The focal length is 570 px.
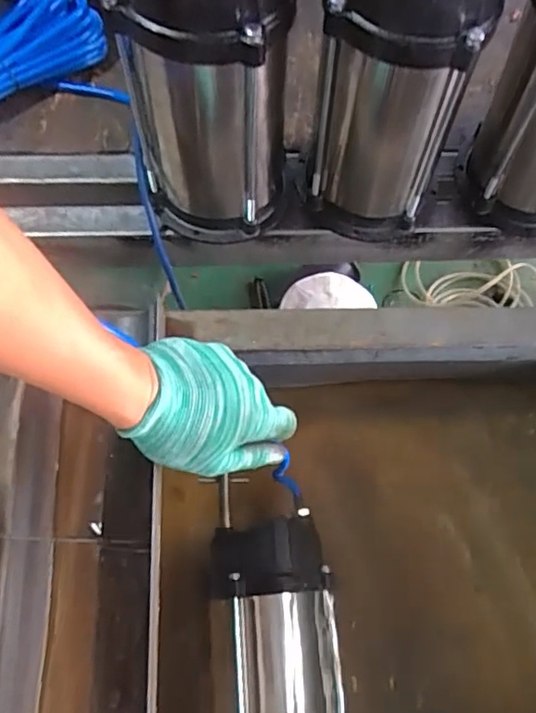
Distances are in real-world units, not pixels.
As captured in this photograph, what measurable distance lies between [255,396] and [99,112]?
1.281 feet

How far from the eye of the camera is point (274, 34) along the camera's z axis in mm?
410

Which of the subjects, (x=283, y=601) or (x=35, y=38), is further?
(x=35, y=38)

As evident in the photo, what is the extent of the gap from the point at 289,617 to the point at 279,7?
489mm

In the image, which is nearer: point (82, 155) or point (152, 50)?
point (152, 50)

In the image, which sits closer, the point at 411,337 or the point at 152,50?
the point at 152,50

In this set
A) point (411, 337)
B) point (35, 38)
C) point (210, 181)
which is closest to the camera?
point (411, 337)

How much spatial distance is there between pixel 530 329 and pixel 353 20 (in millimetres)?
300

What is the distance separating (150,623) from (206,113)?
41.2 centimetres

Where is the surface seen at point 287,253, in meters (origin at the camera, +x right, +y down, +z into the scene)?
(0.024, -0.102, 0.603)

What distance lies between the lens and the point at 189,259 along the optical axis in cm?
59.9

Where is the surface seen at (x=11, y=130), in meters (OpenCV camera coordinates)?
(-0.258, -0.226, 0.644)

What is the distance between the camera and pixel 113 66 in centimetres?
65.5

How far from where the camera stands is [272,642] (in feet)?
1.69

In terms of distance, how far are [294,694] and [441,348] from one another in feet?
1.14

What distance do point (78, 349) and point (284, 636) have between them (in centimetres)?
34.0

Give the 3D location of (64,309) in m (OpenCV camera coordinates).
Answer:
(-0.114, -0.024, 0.343)

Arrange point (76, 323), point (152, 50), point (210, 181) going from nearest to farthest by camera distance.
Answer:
1. point (76, 323)
2. point (152, 50)
3. point (210, 181)

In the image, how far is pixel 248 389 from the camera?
429 millimetres

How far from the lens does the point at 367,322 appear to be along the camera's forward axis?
522 millimetres

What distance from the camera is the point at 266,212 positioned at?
0.57m

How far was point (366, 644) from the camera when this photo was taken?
0.57 meters

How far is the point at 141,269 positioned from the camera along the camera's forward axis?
2.071 feet
